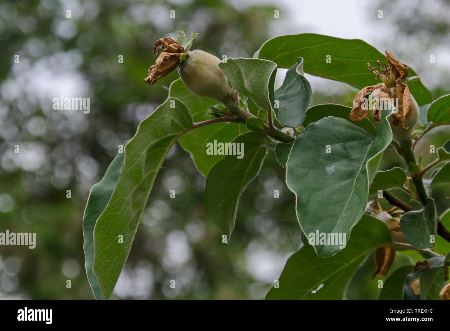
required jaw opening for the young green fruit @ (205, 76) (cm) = 2
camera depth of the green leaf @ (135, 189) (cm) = 32
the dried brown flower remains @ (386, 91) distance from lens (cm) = 32
